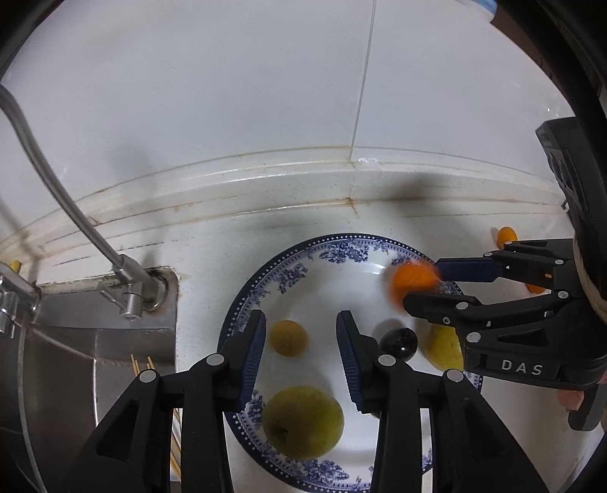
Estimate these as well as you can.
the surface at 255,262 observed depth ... 20.9 centimetres
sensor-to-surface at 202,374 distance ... 6.3 centimetres
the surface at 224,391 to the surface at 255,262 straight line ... 15.3 centimetres
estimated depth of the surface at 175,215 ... 22.2 centimetres
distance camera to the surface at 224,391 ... 6.2 centimetres
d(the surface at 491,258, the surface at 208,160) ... 25.3 centimetres
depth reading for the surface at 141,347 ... 20.6 centimetres
